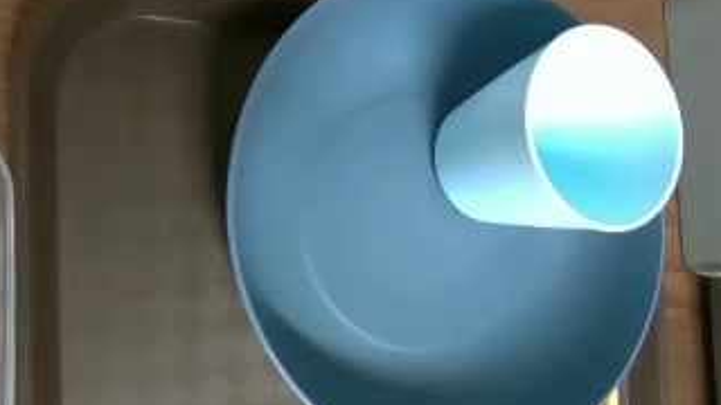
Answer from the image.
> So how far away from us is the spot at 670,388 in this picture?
Around 387 mm
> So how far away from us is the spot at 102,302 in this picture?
Around 273 mm
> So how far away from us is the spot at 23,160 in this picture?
Around 266 mm
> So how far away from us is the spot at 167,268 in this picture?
Around 284 mm
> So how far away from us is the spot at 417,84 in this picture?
Around 334 mm
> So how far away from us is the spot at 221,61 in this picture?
Around 303 mm
